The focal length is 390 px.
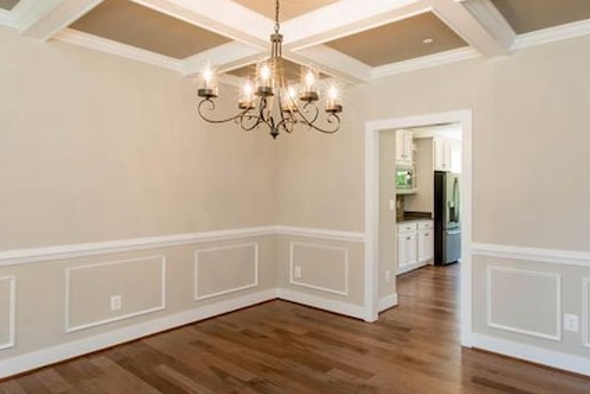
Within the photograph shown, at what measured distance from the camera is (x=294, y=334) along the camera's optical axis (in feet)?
12.6

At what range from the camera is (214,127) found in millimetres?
4306

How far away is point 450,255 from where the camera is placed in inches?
284

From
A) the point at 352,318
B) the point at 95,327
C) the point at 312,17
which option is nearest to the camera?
the point at 312,17

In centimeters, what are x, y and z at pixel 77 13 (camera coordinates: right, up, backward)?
(-142, 120, -251)

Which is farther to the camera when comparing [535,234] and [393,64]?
[393,64]

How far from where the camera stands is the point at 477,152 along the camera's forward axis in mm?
3524

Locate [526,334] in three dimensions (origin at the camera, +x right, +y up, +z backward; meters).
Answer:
(1.93, -1.14, -3.31)

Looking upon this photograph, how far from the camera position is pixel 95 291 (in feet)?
11.2

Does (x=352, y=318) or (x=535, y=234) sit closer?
(x=535, y=234)

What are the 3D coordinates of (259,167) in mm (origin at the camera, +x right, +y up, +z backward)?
(-435, 364, -4813)

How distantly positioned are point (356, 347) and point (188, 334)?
160 centimetres

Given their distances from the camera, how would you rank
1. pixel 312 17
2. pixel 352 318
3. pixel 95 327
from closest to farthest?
pixel 312 17, pixel 95 327, pixel 352 318

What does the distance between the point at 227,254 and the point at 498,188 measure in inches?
112

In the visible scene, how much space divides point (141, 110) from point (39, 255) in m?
1.50

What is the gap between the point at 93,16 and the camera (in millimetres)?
2880

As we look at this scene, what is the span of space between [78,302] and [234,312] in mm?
1676

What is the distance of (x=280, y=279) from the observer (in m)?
5.05

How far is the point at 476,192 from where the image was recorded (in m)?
3.55

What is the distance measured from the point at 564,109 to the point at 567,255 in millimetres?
1150

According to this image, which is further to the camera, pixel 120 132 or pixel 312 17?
pixel 120 132

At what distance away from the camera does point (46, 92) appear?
10.1 feet

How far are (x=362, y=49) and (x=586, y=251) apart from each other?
2.45 metres
